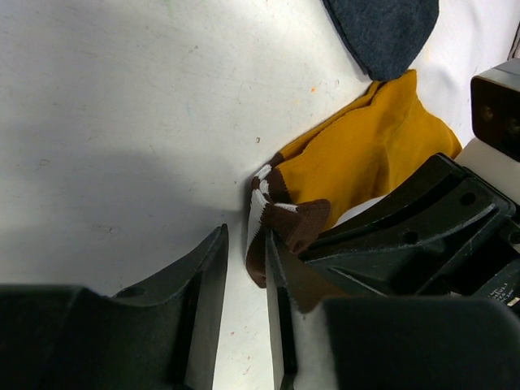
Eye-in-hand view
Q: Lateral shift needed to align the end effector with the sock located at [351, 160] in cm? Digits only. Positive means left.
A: -6.8
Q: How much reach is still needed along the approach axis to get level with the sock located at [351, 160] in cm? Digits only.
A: 7.8
